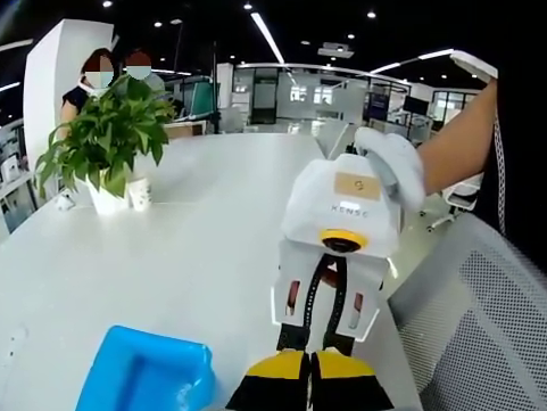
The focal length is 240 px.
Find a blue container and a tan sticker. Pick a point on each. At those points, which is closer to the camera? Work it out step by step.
Blue container: at (150, 381), depth ≈ 18.1 cm
Tan sticker: at (361, 186), depth ≈ 12.3 cm
Depths: 12.3 < 18.1
Closer to the camera: tan sticker
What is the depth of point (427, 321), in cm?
27.6
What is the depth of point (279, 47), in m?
4.087
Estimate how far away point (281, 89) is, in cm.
492.8
